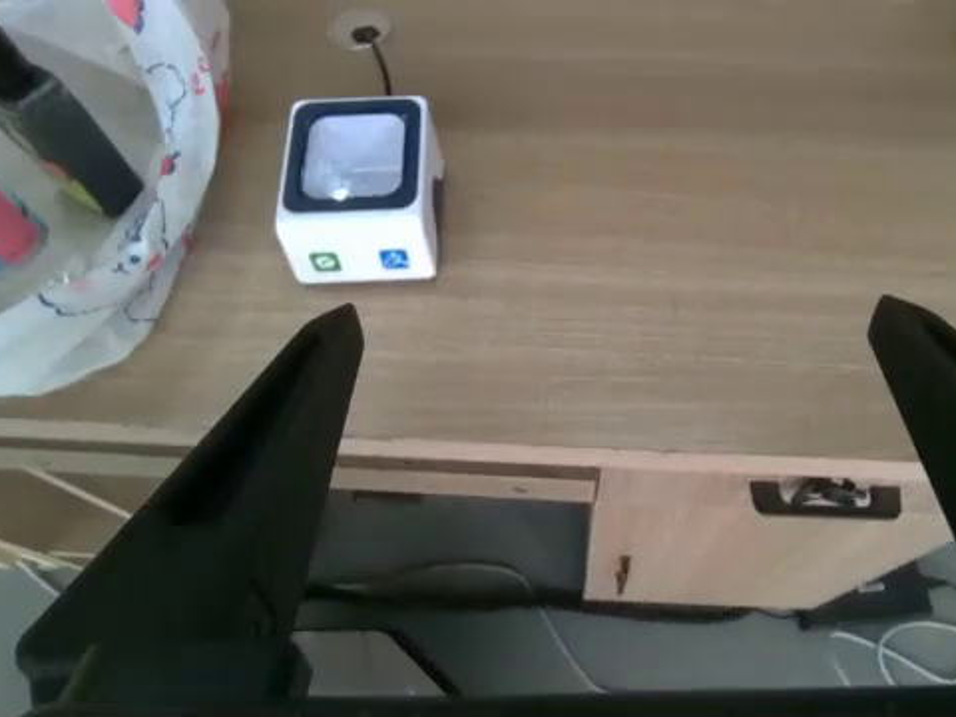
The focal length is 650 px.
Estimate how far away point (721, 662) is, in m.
1.01
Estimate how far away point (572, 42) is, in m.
0.57
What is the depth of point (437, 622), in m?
1.01
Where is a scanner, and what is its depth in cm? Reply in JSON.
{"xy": [357, 184], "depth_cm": 40.9}
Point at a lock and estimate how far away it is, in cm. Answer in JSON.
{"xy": [825, 496], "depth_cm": 46.1}
